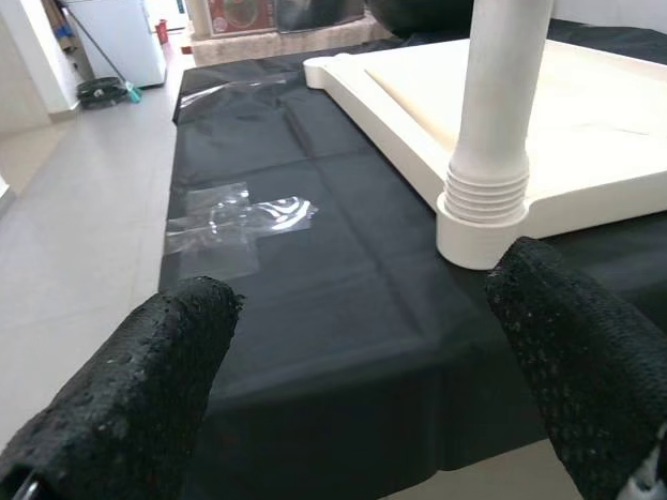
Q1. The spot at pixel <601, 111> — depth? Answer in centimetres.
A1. 43.7

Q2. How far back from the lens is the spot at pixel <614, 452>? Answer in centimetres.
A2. 6.3

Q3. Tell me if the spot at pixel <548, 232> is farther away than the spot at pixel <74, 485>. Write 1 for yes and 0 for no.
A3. 1

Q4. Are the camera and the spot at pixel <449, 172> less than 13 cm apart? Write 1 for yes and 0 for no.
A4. 0

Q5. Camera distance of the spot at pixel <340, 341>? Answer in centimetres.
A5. 24.5

